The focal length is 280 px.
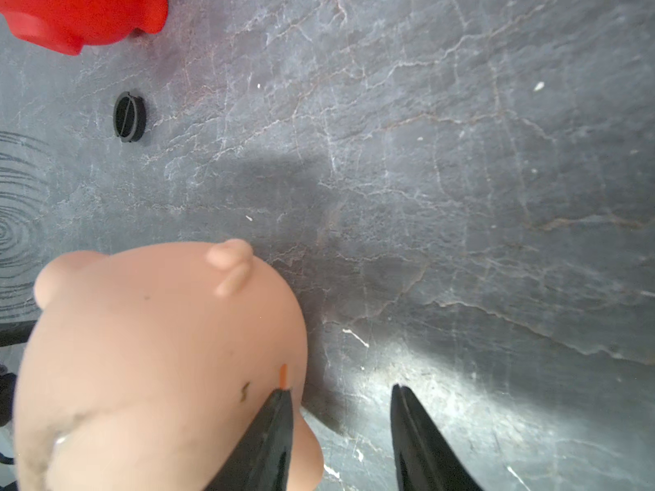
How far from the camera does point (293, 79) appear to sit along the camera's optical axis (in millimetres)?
149

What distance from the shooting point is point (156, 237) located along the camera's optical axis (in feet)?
0.727

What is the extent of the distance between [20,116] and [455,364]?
1.726 feet

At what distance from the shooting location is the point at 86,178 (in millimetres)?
275

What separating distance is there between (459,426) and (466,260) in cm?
6.7

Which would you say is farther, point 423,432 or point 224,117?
point 224,117

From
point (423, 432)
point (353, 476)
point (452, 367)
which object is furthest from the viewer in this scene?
point (353, 476)

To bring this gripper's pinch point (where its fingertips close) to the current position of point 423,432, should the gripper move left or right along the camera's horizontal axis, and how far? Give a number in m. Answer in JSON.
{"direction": "right", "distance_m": 0.020}

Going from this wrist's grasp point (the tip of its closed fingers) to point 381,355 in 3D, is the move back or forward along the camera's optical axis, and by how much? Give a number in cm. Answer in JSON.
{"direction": "forward", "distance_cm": 3.7}

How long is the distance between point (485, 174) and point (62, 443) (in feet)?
0.512

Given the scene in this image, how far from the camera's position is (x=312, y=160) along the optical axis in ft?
0.480

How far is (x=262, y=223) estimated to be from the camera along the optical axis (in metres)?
0.166

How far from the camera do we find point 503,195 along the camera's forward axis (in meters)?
0.104

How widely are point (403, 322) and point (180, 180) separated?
0.583 feet

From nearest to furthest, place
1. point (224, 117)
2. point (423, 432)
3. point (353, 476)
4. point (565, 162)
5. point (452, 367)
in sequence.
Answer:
1. point (423, 432)
2. point (565, 162)
3. point (452, 367)
4. point (353, 476)
5. point (224, 117)

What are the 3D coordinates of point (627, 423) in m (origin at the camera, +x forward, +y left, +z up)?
(0.089, -0.103, -0.057)

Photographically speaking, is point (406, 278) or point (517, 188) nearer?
point (517, 188)

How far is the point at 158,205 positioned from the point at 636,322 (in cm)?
27.3

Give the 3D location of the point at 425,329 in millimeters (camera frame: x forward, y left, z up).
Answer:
(121, -44, -35)

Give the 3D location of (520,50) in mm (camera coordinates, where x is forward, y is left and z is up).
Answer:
(98, -72, 67)

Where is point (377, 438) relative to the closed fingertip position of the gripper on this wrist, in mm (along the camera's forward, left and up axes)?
(41, -20, -39)

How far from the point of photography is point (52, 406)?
0.255 feet

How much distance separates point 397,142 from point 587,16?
0.072 meters

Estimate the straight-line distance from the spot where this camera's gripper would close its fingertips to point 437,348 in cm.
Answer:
5.0

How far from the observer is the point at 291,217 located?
0.155 metres

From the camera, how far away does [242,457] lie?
6.6 centimetres

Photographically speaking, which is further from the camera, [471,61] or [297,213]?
[297,213]
